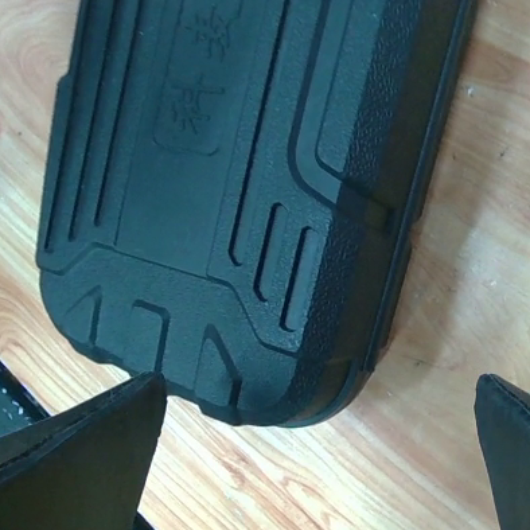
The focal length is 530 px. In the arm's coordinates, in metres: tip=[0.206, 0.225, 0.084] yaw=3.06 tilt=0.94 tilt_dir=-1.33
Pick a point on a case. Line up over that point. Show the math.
Case: pixel (244, 144)
Spot straight below the gripper: (361, 377)
Offset right in the image ≈ -0.028 m
Offset up in the image ≈ 0.074 m
Image right, in the arm's axes = (cos(yaw), sin(yaw)) = (cos(3.06), sin(3.06)) = (-0.997, 0.082)
Image up, in the arm's axes = (-sin(yaw), cos(yaw)) = (-0.082, -0.997)
Move = offset right × image right + offset up × image up = -0.028 × (-0.997, 0.082) + 0.074 × (-0.082, -0.997) = (0.022, -0.076) m
Goal = tip + move = (0.206, 0.225) + (0.022, -0.076) = (0.228, 0.149) m
Distance to move = √(0.022² + (-0.076)²) = 0.079 m
Lined up already (within 0.02 m)? 0.079 ≥ 0.02, so no
